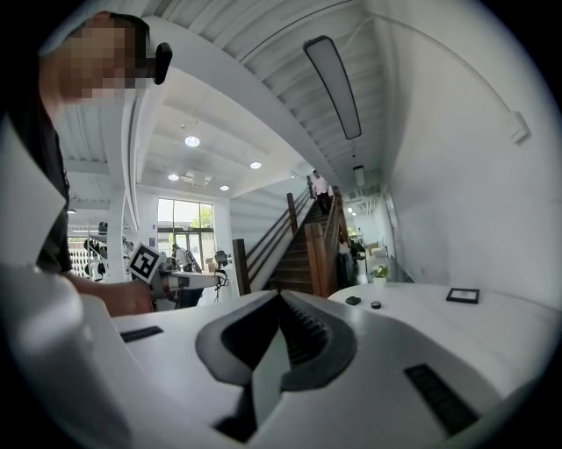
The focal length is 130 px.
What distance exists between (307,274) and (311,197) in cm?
412.2

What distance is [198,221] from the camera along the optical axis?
7.055 metres

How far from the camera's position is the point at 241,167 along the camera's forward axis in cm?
637.6

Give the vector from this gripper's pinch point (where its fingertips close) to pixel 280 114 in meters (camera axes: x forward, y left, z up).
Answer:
(1.090, 0.020, 1.273)

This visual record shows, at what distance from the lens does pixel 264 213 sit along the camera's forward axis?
3074mm

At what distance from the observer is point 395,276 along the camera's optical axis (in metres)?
2.288

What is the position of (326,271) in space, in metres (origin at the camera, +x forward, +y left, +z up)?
(1.294, -0.450, -0.483)

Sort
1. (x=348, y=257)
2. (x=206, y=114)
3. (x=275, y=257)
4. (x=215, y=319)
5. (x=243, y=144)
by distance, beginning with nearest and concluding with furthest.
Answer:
(x=215, y=319), (x=348, y=257), (x=275, y=257), (x=206, y=114), (x=243, y=144)

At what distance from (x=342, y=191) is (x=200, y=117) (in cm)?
541.3

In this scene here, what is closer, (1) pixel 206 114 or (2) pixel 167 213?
(1) pixel 206 114

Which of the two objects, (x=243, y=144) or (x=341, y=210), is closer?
(x=341, y=210)

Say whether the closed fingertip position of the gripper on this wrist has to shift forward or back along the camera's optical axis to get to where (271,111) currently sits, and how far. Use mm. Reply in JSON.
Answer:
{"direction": "forward", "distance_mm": 1020}

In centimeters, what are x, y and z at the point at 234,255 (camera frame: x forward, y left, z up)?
(211.0, 82.5, -51.5)

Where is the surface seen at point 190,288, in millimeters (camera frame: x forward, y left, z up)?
(230, 198, -136)

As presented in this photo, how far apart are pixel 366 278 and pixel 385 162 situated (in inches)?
104.57

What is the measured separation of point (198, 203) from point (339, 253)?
8.180 meters

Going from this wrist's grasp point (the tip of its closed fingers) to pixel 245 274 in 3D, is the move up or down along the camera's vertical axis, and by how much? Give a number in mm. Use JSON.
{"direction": "down", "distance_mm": 784}

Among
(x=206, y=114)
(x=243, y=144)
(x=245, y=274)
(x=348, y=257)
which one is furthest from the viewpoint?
(x=243, y=144)

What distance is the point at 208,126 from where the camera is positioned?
12.388ft

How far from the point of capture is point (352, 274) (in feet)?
8.240

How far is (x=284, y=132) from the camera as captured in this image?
1419mm

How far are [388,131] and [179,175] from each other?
8090 millimetres

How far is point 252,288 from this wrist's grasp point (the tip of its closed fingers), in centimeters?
248.1

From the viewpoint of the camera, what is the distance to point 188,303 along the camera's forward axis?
0.249m

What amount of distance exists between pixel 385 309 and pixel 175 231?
8326 mm

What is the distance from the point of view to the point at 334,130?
163.4cm

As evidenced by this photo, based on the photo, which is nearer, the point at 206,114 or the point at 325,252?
the point at 325,252
